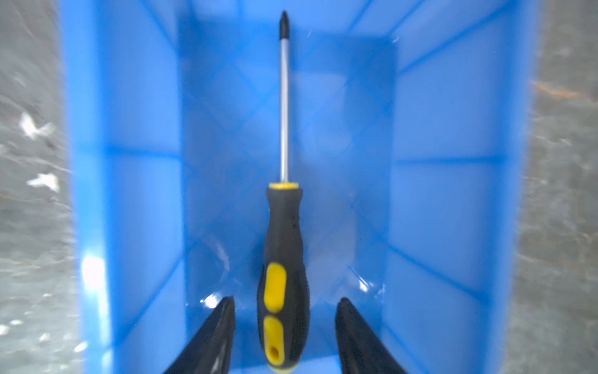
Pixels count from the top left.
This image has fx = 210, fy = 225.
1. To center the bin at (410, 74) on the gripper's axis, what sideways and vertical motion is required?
6.6 centimeters right; 8.7 centimeters up
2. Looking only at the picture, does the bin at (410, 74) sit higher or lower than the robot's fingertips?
higher
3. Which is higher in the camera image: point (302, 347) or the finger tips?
the finger tips
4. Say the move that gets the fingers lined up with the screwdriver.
0.1 centimeters left; 0.5 centimeters up
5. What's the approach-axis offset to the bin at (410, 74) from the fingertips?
approximately 6.0 centimeters
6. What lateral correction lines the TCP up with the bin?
6.6 centimeters right
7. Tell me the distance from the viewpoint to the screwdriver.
approximately 9.5 centimeters
